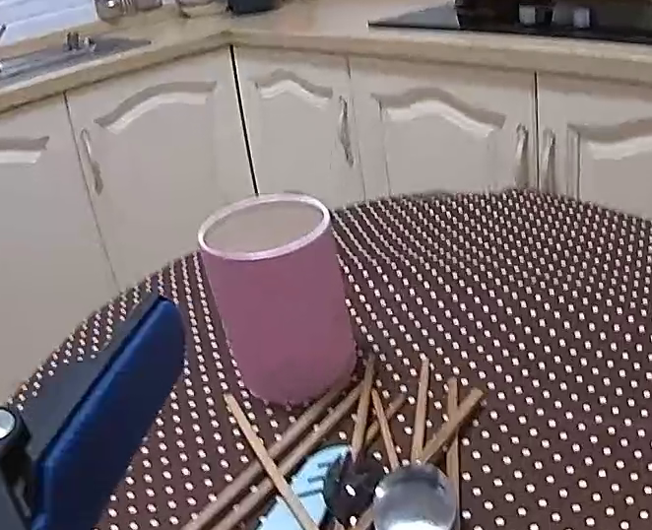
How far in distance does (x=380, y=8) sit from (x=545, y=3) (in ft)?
1.632

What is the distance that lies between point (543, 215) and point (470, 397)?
0.859 ft

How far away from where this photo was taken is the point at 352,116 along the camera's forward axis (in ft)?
3.799

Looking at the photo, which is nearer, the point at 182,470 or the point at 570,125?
the point at 182,470

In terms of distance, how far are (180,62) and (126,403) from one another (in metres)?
1.336

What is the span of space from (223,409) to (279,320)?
0.079 metres

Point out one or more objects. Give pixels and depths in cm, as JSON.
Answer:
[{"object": "pink cup", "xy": [279, 304], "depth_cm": 34.9}, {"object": "dotted table", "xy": [584, 324], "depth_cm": 39.5}]

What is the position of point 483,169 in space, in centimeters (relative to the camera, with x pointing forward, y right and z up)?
(97.5, 26.0, 15.5)

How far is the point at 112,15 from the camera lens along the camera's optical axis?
166.6 cm

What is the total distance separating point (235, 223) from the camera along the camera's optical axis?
0.390 metres

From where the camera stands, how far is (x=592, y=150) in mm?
803

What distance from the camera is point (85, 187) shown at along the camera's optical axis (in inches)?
48.87

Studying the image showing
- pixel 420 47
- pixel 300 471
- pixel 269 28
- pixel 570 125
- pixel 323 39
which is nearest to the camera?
pixel 300 471

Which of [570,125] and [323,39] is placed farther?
[323,39]

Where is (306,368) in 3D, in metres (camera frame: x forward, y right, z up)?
(0.373, -0.013, -0.064)

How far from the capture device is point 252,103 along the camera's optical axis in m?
1.395

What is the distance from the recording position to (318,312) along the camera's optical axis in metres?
0.360

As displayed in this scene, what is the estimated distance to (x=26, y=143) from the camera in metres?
1.124
